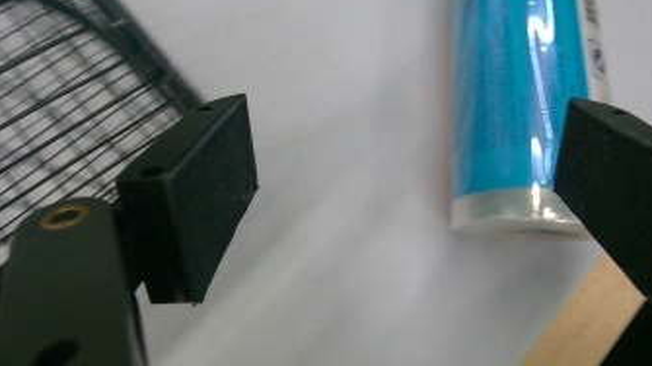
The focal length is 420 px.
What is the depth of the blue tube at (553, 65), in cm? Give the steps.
Real size: about 5.6 cm
Edge pixels: (455, 65), (607, 66)
Apparent size = sqrt((607 - 455)^2 + (66 - 65)^2) = 152 px
Depth = focal length * real size / apparent size = 420 * 5.6 / 152 = 15.5 cm
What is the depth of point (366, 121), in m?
0.198
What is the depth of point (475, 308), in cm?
17.5
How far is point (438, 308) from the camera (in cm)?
17.4
